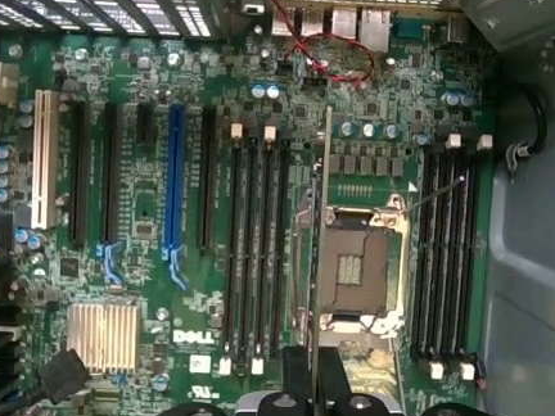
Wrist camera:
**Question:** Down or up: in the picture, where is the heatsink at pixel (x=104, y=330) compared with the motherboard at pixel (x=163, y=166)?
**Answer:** down

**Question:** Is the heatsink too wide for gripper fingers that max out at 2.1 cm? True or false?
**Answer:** True.

